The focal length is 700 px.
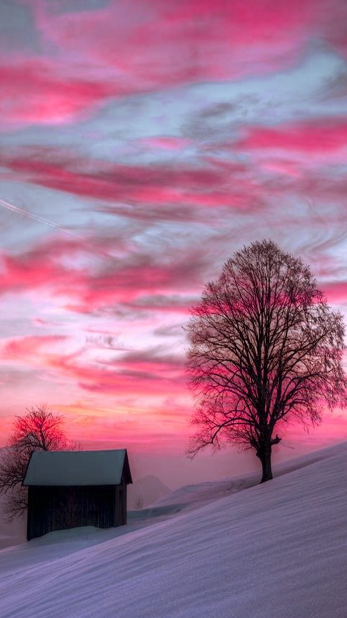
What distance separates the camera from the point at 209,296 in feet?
89.9

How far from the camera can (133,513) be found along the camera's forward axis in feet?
153

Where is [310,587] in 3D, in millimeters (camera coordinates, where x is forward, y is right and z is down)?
(5545, 1087, 2198)

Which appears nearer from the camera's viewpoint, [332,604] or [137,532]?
[332,604]

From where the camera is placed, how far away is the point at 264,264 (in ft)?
89.3

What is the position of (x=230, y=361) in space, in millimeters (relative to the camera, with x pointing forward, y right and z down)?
(27429, 2253, 2057)

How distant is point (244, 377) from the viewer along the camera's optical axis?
2753 centimetres

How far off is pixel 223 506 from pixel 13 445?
44.2 metres

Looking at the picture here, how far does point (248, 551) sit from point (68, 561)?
7583 millimetres

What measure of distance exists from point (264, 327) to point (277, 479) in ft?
42.2

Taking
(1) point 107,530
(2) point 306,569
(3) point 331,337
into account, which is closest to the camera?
(2) point 306,569

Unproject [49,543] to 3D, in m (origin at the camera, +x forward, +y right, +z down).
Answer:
(33.42, -5.90, 11.13)

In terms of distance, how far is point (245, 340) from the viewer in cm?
2737

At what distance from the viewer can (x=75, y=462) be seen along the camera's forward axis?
41.0 m

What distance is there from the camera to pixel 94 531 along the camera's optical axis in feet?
117

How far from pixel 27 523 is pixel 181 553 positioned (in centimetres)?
3254

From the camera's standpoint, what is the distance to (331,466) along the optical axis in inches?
501

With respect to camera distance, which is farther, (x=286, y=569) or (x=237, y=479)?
(x=237, y=479)

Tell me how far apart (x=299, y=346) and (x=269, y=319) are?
1.60 metres

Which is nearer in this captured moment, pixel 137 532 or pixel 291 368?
pixel 137 532

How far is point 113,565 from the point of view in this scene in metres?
9.74

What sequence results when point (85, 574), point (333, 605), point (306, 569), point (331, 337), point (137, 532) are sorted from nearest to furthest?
point (333, 605), point (306, 569), point (85, 574), point (137, 532), point (331, 337)

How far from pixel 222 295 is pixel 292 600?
2218 centimetres
